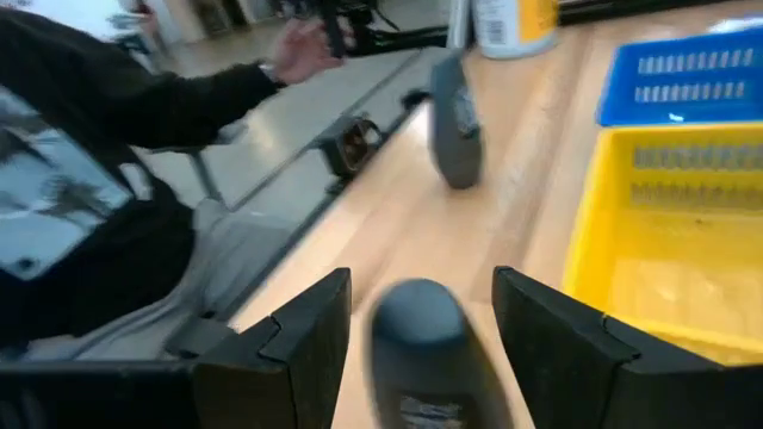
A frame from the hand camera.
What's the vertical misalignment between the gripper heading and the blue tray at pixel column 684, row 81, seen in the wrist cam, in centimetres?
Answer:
Up: 4.9 cm
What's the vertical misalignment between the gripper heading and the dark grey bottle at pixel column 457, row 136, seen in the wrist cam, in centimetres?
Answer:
Up: 1.0 cm
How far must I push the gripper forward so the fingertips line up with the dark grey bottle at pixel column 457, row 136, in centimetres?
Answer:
20.2 cm
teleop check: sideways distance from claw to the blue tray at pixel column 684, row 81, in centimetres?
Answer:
Right: 24.6 cm
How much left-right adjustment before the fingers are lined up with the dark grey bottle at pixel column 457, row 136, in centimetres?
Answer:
Right: 4.5 cm
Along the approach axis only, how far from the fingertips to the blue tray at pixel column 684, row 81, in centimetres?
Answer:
25.1 cm
